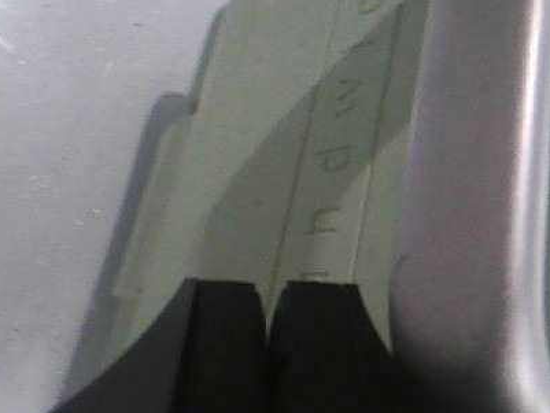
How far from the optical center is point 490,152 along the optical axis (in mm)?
98

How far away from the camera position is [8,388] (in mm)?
284

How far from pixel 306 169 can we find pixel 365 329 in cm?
9.6

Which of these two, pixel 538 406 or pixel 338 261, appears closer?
pixel 538 406

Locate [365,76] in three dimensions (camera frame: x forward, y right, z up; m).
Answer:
(0.187, 0.025, 0.037)

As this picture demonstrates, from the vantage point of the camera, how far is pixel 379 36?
18.9 cm

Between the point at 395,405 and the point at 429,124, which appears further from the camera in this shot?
the point at 429,124

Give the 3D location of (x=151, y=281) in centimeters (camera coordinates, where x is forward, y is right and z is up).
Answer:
(24.2, -4.4, -2.7)

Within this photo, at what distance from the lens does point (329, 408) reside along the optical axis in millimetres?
83

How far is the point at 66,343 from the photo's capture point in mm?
299

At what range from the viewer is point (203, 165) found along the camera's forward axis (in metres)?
0.244

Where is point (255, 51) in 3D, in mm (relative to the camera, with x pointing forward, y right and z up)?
(241, -7, 56)

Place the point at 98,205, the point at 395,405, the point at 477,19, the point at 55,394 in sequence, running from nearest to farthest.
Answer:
1. the point at 395,405
2. the point at 477,19
3. the point at 55,394
4. the point at 98,205

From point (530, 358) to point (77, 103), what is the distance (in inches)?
10.60

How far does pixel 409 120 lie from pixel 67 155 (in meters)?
0.194

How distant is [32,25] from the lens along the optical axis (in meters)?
0.313

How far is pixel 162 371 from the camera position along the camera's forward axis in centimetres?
8.7

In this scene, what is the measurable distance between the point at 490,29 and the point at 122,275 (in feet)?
0.715

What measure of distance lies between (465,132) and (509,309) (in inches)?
1.07

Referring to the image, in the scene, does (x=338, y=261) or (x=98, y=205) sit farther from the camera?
(x=98, y=205)

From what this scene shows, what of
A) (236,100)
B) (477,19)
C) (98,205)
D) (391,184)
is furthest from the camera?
(98,205)

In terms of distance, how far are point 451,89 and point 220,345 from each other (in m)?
0.053

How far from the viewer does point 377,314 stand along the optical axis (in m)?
0.154
